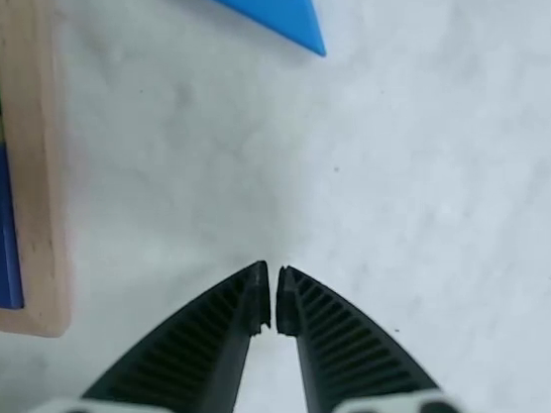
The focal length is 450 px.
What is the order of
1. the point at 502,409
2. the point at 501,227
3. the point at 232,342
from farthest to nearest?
the point at 502,409
the point at 501,227
the point at 232,342

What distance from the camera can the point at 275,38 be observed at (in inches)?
4.29

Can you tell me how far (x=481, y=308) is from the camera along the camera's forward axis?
13.4cm

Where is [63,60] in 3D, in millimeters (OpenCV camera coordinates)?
(-52, -36, 114)

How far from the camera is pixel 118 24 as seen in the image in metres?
0.110

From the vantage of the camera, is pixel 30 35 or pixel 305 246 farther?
pixel 305 246

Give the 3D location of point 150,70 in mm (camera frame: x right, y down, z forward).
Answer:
(-31, -34, 113)

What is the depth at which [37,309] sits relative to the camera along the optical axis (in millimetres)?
131

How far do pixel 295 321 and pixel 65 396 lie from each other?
96 millimetres

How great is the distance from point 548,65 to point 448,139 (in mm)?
29

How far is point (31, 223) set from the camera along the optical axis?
12.1 centimetres

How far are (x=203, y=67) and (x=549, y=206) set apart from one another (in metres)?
0.100

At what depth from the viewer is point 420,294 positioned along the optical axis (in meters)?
0.133

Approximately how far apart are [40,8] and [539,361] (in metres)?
0.171

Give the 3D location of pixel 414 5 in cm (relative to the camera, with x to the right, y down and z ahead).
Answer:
(3.3, -4.7, 10.5)

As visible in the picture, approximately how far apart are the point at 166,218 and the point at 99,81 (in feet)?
0.130

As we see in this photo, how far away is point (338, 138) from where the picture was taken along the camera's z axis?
4.62 inches

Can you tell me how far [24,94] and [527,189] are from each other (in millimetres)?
130

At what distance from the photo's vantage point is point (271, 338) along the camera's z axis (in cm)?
14.2

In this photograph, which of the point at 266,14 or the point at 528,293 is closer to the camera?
the point at 266,14

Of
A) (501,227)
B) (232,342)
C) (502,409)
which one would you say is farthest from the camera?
(502,409)

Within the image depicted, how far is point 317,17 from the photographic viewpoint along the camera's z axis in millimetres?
107

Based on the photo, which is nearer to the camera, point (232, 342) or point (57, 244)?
point (232, 342)
